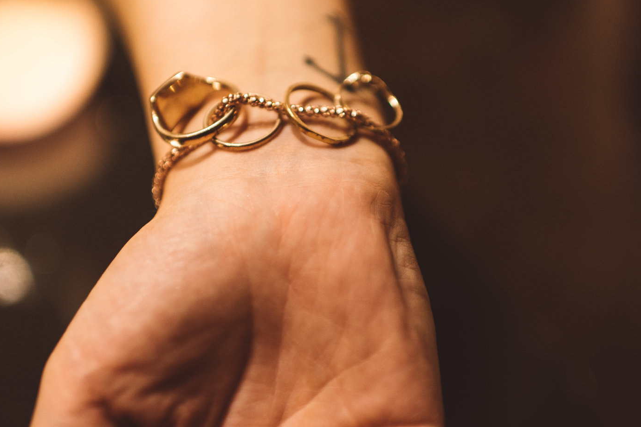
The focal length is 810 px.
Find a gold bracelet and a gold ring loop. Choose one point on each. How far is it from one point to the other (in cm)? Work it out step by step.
Gold bracelet: at (231, 102), depth ≈ 18.7 cm
Gold ring loop: at (186, 106), depth ≈ 19.2 cm
Difference across the image ≈ 1.1 cm
Depth difference = 19.2 - 18.7 = 0.5 cm
Straight-line distance = sqrt(difference across the image^2 + depth difference^2) = sqrt(1.1^2 + 0.5^2) = 1.2 cm
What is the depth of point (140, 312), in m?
0.159
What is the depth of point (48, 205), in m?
0.241
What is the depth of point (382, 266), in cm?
16.9
